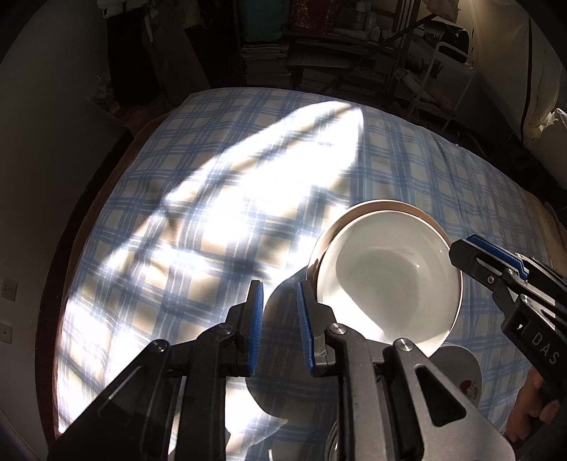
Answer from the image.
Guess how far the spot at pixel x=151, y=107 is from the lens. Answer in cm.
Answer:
The depth is 70.4 centimetres.
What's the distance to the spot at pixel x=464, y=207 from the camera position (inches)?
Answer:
Depth: 9.5 inches.
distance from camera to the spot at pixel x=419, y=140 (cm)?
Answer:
28.7 centimetres from the camera.
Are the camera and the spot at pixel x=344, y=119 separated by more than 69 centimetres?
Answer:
no
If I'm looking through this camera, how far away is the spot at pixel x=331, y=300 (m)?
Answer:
Approximately 0.153 metres.
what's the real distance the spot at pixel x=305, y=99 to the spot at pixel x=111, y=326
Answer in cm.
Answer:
The distance is about 43.9 centimetres.
